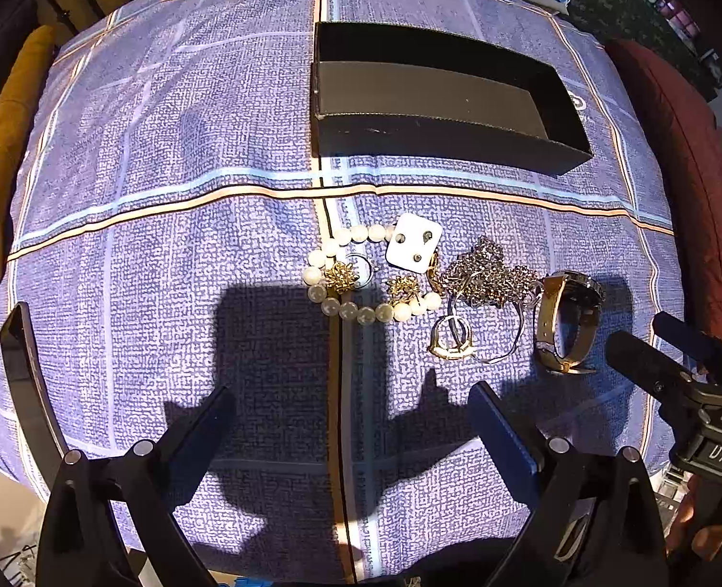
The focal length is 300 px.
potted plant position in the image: can't see any potted plant
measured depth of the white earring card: 168 millimeters
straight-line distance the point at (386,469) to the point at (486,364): 87 millimeters
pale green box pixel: not in frame
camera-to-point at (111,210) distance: 164 millimeters
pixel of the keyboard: no keyboard visible
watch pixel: (568,321)
